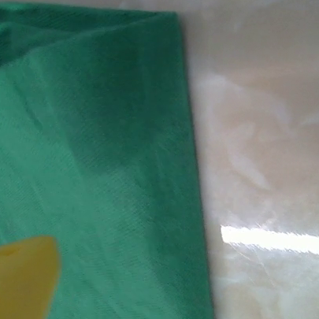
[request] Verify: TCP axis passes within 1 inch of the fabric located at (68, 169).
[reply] nope
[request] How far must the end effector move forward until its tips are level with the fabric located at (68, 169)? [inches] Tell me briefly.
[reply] About 2 inches.
